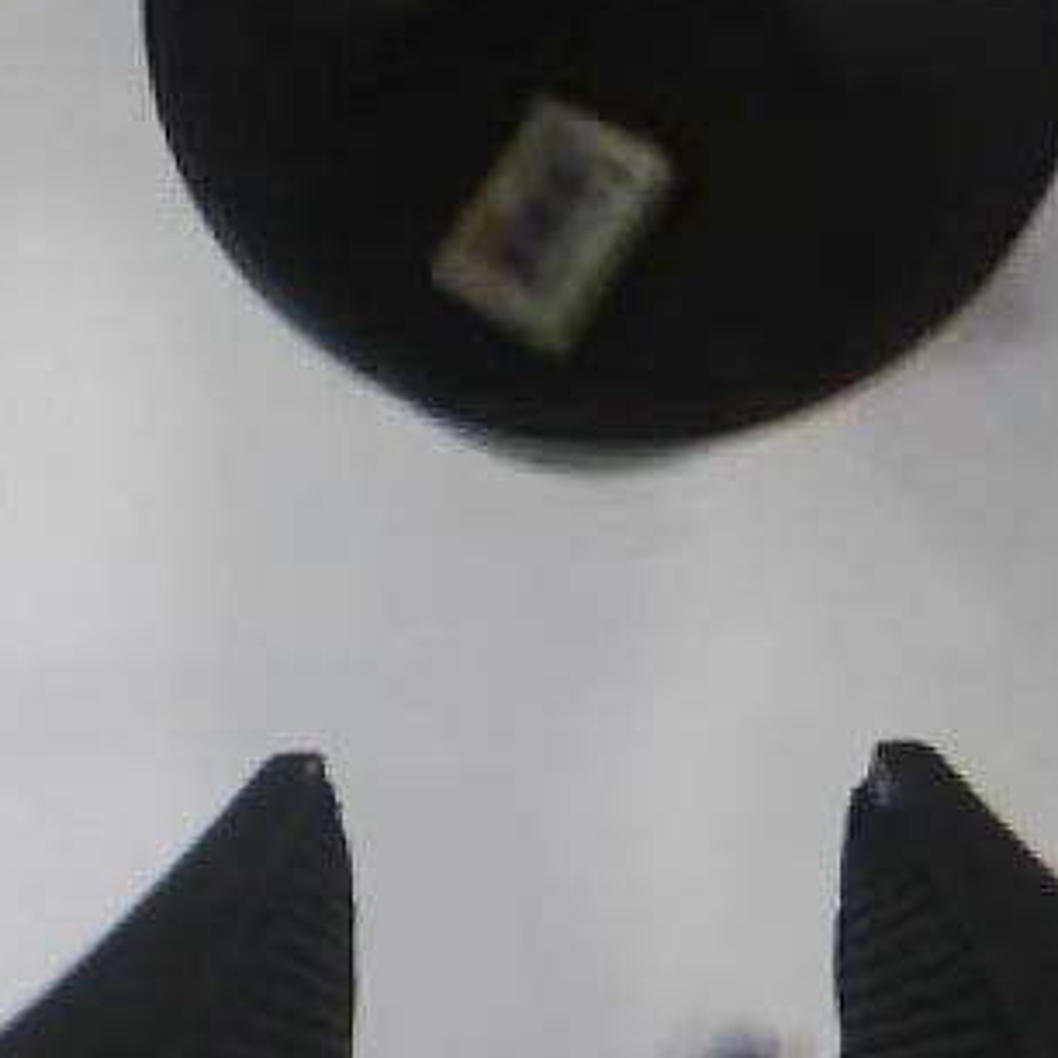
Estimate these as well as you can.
1. Does the eraser at (554,212) surpass 10 mm in width?
yes
2. wondering how long the eraser at (554,212) is
[millimetres]
32 mm
3. Camera-to-eraser at (554,212) range? [millimetres]
240 mm
